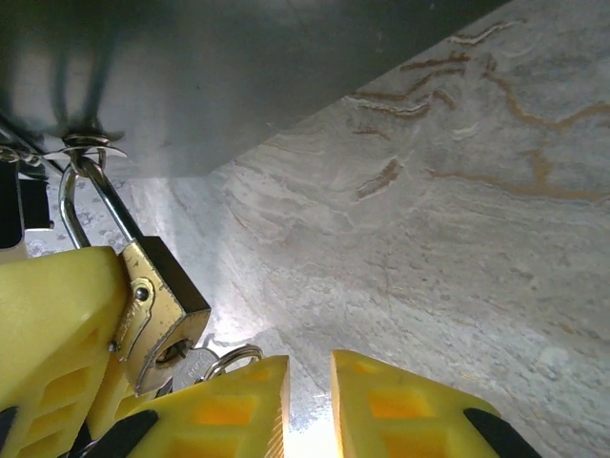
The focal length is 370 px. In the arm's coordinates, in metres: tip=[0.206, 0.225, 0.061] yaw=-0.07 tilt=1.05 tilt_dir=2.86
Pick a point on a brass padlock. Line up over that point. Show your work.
Brass padlock: at (157, 305)
Spot straight below the gripper: (437, 321)
Error right in the picture ≈ -0.013 m
Error up in the picture ≈ 0.021 m
Picture right, in the arm's axes = (cos(yaw), sin(yaw)) = (cos(-0.07), sin(-0.07)) = (0.998, -0.070)
Picture up, in the arm's axes = (-sin(yaw), cos(yaw)) = (0.070, 0.998)
Move = error right * picture right + error up * picture up = -0.013 * (0.998, -0.070) + 0.021 * (0.070, 0.998) = (-0.012, 0.022) m
Target = tip + move = (0.206, 0.225) + (-0.012, 0.022) = (0.194, 0.247) m
Length of the move = sqrt((-0.012)^2 + 0.022^2) = 0.025 m
Lined up before the move (within 0.02 m)? 0.025 >= 0.02, so no
